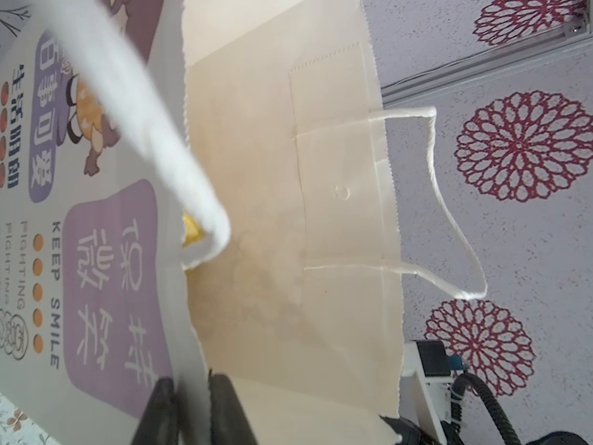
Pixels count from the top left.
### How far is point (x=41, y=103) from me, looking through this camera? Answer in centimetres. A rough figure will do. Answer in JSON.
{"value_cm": 15}

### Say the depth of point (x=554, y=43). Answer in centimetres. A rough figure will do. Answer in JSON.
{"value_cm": 80}

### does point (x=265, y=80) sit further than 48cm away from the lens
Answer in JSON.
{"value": false}

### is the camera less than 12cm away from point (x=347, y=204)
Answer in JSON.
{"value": false}

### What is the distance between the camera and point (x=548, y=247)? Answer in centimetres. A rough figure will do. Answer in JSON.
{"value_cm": 80}

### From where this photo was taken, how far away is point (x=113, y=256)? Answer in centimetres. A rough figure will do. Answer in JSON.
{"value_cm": 11}

